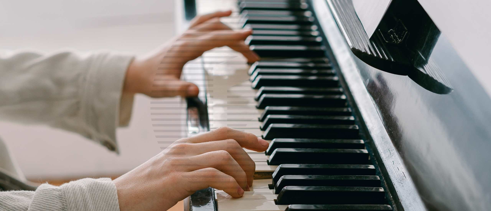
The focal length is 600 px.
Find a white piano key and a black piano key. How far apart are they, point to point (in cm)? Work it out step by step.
White piano key: at (246, 196), depth ~ 51.0 cm
Black piano key: at (331, 195), depth ~ 49.5 cm
Difference across the image ~ 7.0 cm
Depth difference = 51.0 - 49.5 = 1.5 cm
Straight-line distance = sqrt(difference across the image**2 + depth difference**2) = sqrt(7.0**2 + 1.5**2) = 7.2 cm
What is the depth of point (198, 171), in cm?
50.5
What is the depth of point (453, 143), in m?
0.46
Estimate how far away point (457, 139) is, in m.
0.46
